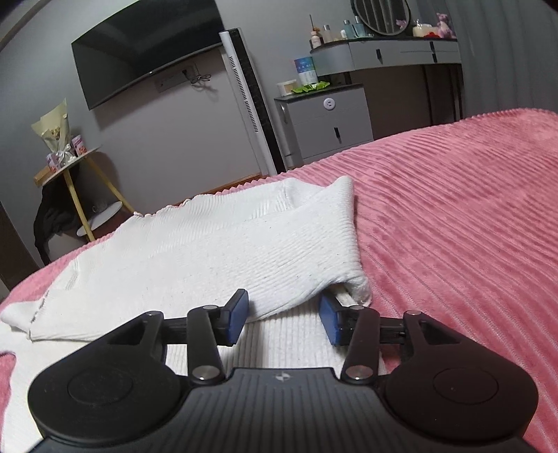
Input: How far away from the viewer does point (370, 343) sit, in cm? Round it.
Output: 7 cm, roughly.
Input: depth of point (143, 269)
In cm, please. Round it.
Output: Somewhere near 24 cm.
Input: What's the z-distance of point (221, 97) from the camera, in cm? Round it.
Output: Maybe 139 cm.
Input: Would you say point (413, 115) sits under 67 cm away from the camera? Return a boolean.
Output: false
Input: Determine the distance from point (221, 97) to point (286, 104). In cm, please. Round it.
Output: Just about 54 cm.
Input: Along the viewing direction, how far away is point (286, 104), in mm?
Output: Roughly 1096 mm from the viewpoint.
